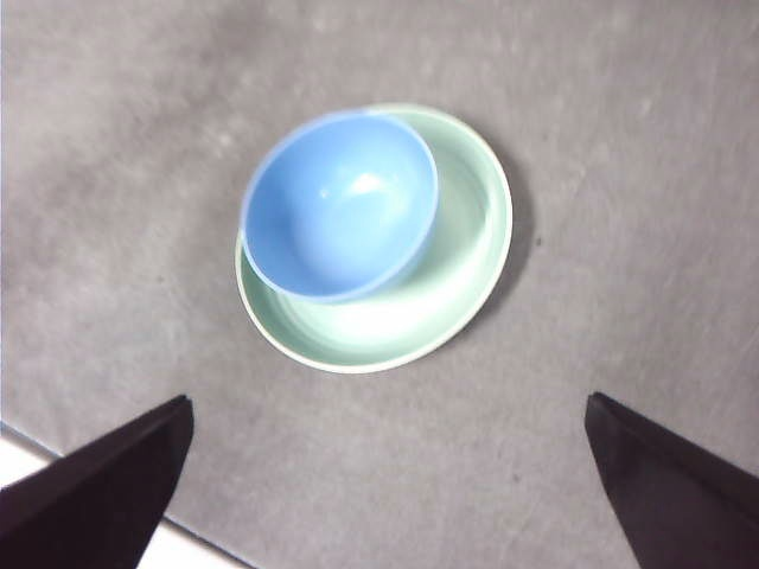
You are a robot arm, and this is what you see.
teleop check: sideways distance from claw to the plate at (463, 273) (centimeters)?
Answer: 4.9cm right
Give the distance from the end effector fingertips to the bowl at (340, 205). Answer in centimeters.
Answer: Around 29.9cm
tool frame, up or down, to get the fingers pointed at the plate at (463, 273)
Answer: Down
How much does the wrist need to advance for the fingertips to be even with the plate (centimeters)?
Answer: Around 23.2cm
